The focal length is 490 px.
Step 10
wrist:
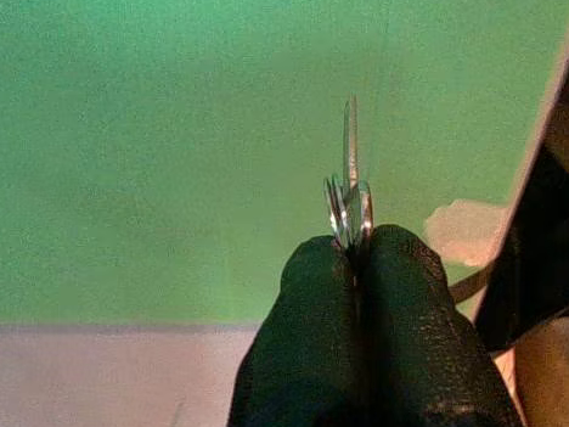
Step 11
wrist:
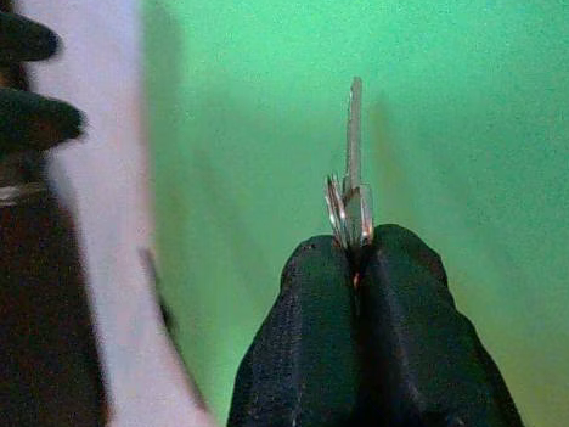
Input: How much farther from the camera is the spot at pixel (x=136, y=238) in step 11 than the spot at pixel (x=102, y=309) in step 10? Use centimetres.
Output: 11.4
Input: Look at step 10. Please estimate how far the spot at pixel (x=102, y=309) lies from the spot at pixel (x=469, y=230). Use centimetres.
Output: 19.5
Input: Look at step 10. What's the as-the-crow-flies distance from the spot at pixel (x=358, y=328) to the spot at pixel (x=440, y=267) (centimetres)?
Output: 2.0
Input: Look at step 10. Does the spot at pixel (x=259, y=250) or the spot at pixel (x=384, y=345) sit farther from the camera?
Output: spot at pixel (x=259, y=250)
